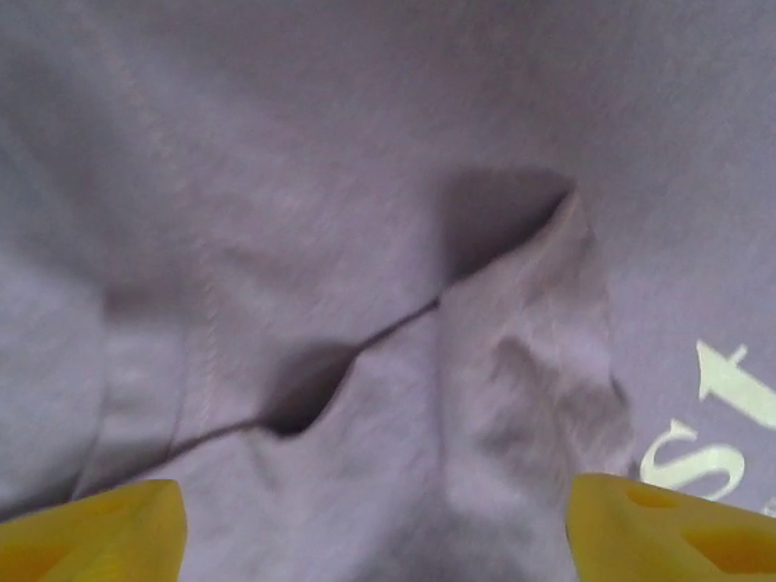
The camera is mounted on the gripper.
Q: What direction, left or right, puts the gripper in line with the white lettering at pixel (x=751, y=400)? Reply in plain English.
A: The side of the gripper that the white lettering at pixel (x=751, y=400) is on is the right.
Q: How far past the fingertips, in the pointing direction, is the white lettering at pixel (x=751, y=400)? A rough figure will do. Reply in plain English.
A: The fingertips would draw even with the white lettering at pixel (x=751, y=400) after a forward move of 5 cm.
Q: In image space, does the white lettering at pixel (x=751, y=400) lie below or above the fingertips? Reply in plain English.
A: The white lettering at pixel (x=751, y=400) appears above the fingertips in the shot.
